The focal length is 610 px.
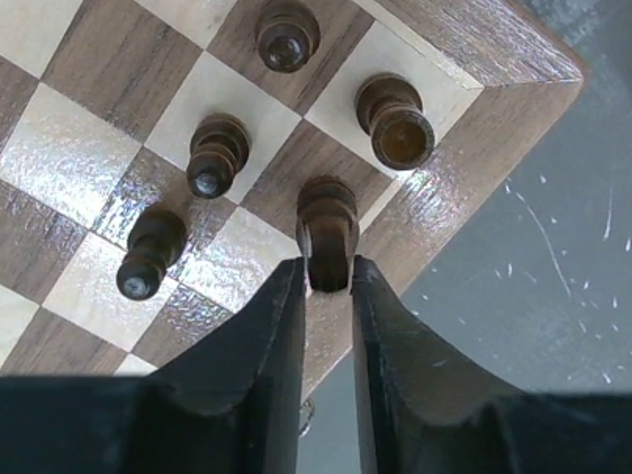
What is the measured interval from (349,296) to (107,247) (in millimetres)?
71

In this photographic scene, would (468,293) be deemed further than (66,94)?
Yes

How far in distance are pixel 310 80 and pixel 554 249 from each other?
10.5cm

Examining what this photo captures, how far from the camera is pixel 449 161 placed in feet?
0.535

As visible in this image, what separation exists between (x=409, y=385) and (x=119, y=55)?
114mm

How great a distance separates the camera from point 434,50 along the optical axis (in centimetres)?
14.9

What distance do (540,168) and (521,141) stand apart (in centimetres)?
3.4

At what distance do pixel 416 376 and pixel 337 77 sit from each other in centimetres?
9.3

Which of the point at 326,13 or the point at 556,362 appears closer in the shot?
the point at 326,13

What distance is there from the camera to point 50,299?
0.181 m

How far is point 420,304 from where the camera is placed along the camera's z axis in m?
0.213

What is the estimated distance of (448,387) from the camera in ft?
0.248

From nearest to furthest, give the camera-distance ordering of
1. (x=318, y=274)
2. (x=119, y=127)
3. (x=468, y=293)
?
(x=318, y=274)
(x=119, y=127)
(x=468, y=293)

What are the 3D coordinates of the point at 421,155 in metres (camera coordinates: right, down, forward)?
(0.022, -0.017, 0.129)

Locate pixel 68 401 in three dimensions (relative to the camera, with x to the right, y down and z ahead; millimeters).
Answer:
(-14, 9, 35)

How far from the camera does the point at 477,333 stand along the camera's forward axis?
0.219 meters

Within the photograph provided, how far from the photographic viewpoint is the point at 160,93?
153 millimetres

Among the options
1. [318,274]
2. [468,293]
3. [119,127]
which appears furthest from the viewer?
[468,293]

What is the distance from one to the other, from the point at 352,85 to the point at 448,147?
0.031 m

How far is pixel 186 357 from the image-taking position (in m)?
0.090

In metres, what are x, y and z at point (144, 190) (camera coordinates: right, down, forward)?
(-0.046, -0.013, 0.165)

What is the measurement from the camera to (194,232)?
171mm
